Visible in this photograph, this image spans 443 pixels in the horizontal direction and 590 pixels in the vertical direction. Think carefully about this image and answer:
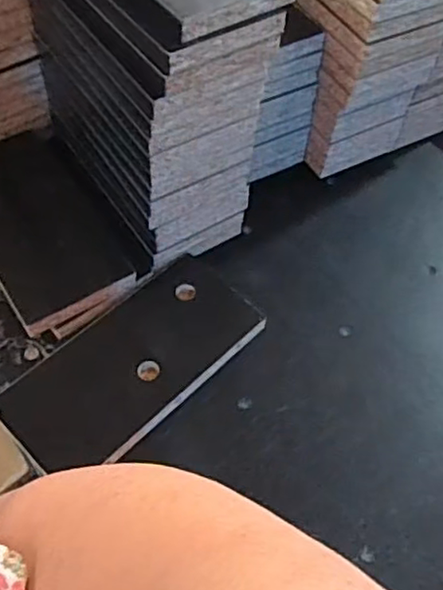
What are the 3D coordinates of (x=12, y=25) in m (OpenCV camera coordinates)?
(-0.171, -0.221, 0.510)

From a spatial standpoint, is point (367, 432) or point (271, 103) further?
point (271, 103)

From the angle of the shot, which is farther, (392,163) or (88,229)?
(392,163)

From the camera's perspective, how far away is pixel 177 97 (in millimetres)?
386

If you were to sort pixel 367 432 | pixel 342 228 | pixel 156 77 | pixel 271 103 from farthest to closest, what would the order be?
pixel 342 228 > pixel 271 103 > pixel 367 432 > pixel 156 77

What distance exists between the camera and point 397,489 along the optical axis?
17.17 inches

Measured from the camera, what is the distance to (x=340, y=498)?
43.4 centimetres

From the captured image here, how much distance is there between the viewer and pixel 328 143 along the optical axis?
1.774ft

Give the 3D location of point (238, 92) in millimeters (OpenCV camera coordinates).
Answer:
(12, -137, 415)

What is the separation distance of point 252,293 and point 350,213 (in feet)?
0.477

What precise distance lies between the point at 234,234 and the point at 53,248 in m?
0.152

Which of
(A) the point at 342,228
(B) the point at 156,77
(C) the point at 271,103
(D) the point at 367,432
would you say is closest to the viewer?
(B) the point at 156,77

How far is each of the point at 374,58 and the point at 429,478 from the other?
1.023ft

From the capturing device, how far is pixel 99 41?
0.412 m

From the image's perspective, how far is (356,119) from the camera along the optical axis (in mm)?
523

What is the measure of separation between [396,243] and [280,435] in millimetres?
219

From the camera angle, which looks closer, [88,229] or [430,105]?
[88,229]

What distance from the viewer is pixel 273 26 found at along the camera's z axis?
0.391 meters

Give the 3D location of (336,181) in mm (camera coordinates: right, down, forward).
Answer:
(114, -113, 605)

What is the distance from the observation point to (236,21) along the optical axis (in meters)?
0.374

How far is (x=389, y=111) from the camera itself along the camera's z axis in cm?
54.8

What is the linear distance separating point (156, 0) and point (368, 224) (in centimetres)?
30.4

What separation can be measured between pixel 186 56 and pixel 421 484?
326mm
